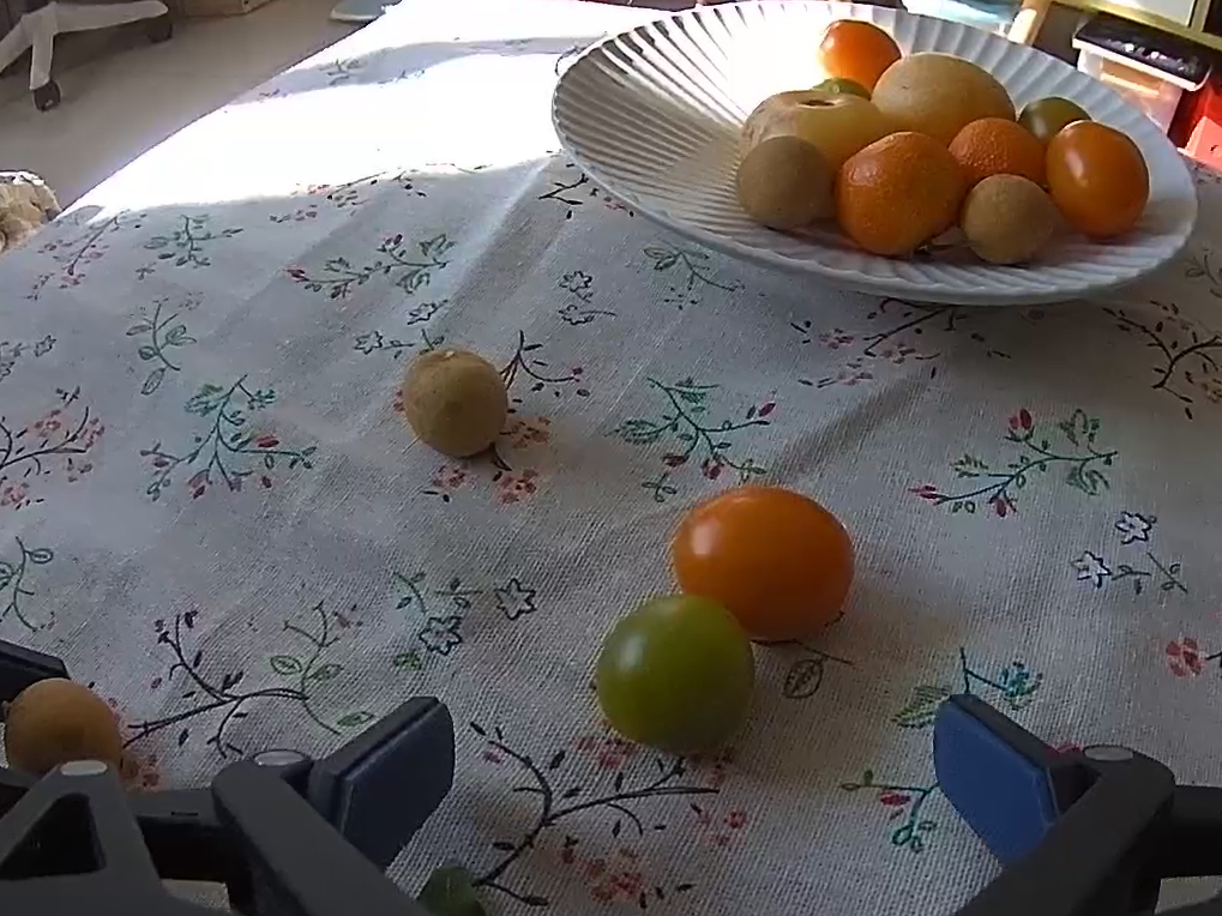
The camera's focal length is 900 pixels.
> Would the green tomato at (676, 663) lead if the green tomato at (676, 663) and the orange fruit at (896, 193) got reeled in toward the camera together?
yes
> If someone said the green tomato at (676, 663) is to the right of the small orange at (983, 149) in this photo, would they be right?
no
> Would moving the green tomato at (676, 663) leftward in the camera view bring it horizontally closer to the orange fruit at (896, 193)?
no
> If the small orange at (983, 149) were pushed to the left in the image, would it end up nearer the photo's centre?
yes
